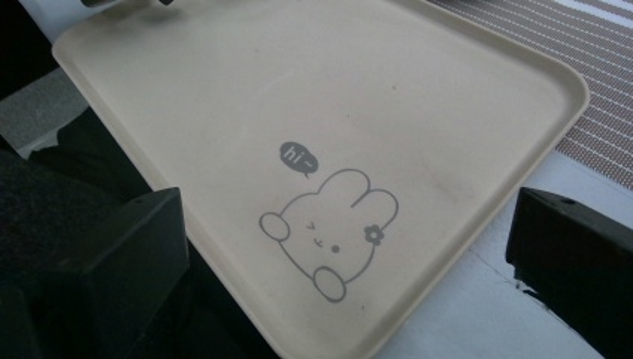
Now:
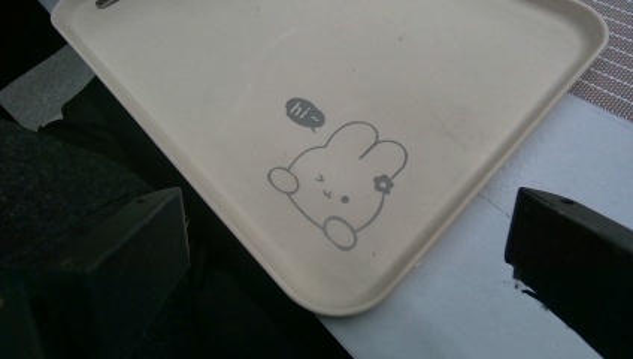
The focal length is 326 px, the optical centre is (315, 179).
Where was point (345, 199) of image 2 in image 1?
[335, 249]
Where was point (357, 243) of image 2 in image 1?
[346, 295]
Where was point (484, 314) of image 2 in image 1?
out of view
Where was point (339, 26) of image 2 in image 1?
[335, 71]
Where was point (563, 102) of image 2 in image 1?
[549, 158]
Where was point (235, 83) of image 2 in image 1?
[231, 123]
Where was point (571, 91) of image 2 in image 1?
[556, 148]
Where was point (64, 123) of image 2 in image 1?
[58, 150]
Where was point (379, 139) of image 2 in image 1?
[371, 188]
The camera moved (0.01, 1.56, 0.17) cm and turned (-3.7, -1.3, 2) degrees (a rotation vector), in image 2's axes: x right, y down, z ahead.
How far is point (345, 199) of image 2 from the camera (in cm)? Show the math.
In image 1: (335, 249)
Lens distortion: small
Without the rotation = (335, 249) rotated by (3.7, 1.3, -2) degrees = (344, 226)
Parallax in y = 226 - 199 = 27 px
Pixels from centre = 226 - 179 = 47 px
Depth = (focal length * move down - pixels from centre * move ahead) / parallax = (326 * 1.56 - 47 * 0.17) / 27 = (508.56 - 7.99) / 27 = 500.57 / 27 = 18.5 cm
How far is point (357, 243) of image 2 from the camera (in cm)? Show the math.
In image 1: (346, 295)
Lens distortion: small
Without the rotation = (346, 295) rotated by (3.7, 1.3, -2) degrees = (356, 271)
Parallax in y = 271 - 243 = 28 px
Pixels from centre = 271 - 179 = 92 px
Depth = (focal length * move down - pixels from centre * move ahead) / parallax = (326 * 1.56 - 92 * 0.17) / 28 = (508.56 - 15.64) / 28 = 492.92 / 28 = 17.6 cm
